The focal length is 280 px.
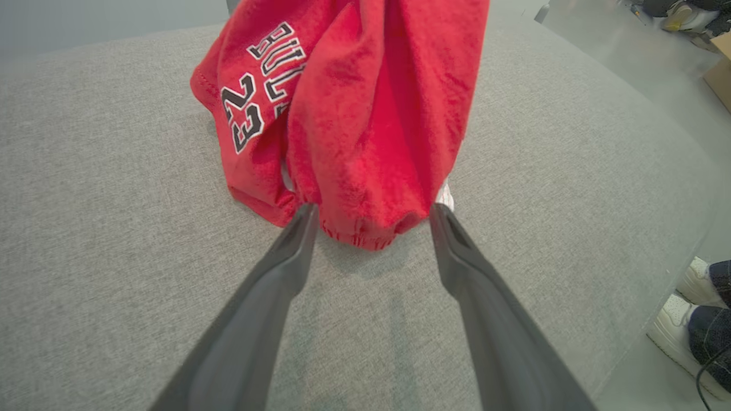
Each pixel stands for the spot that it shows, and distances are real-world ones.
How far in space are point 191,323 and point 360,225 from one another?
0.102 m

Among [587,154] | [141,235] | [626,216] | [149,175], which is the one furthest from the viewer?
[587,154]

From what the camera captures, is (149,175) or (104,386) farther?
(149,175)

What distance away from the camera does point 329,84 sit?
0.105 meters

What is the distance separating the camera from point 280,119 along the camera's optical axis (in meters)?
0.131

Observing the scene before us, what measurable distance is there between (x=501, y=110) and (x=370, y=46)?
0.761 ft

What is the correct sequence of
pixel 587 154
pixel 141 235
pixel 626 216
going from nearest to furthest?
pixel 141 235
pixel 626 216
pixel 587 154

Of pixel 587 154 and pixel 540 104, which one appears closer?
pixel 587 154

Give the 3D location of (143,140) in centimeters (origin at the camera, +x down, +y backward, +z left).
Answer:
(-3.9, -19.3, 15.7)

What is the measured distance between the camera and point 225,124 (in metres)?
0.158

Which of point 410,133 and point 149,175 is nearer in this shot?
point 410,133

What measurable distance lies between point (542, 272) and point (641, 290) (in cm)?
10.3

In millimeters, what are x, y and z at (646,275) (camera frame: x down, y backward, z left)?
(68, -227, -241)

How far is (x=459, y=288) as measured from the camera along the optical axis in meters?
0.078

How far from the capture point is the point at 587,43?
1982 millimetres

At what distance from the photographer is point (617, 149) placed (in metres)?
0.300

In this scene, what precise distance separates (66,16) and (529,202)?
715 mm

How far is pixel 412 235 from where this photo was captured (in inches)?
7.42

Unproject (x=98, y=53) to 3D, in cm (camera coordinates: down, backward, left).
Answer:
(-13.6, -25.1, 25.3)

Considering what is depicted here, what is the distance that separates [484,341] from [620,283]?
0.777 ft

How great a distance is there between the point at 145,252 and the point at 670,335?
38.3 centimetres

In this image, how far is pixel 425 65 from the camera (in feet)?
0.361

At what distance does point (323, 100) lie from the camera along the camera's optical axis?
4.16 inches
